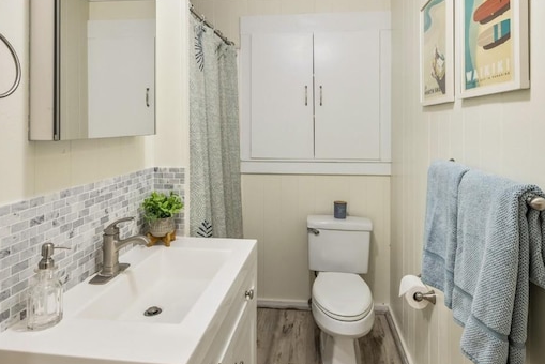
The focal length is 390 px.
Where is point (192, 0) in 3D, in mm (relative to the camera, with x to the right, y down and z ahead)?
(-596, -1349, 2944)

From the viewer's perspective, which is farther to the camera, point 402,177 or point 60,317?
point 402,177

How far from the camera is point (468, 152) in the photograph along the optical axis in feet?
4.32

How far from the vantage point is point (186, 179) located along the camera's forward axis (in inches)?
69.4

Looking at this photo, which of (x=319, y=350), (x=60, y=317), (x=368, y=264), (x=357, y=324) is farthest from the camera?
(x=368, y=264)

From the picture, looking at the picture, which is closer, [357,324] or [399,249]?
[357,324]

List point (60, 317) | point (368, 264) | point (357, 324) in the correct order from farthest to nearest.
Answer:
point (368, 264)
point (357, 324)
point (60, 317)

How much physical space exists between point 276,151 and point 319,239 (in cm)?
72

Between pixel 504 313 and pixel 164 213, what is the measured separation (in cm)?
124

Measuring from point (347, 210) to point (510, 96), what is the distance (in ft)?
6.06

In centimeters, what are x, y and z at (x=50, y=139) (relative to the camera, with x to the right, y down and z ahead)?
(-59, -11, 105)

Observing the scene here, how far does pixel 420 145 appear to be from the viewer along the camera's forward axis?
1935 mm

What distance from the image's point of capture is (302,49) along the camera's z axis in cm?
280

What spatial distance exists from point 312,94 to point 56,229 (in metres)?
2.05

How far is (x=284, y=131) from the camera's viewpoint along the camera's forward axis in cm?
286

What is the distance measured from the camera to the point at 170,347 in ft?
2.80

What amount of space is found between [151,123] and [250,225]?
4.90ft

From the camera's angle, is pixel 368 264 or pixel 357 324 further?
pixel 368 264

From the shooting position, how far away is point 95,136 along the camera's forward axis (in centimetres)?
126

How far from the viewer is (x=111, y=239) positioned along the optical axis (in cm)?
132

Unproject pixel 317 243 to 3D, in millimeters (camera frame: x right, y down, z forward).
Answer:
(306, 419, 2637)

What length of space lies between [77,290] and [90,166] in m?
0.40

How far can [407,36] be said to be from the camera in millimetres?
2191
